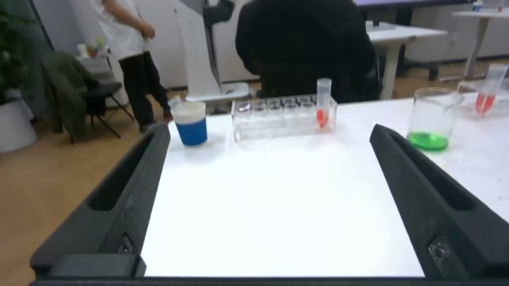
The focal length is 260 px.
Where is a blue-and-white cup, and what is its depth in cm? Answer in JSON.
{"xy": [189, 114], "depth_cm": 54.0}
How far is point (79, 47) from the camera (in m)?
2.795
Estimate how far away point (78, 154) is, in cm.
212.8
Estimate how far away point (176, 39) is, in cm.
330.5
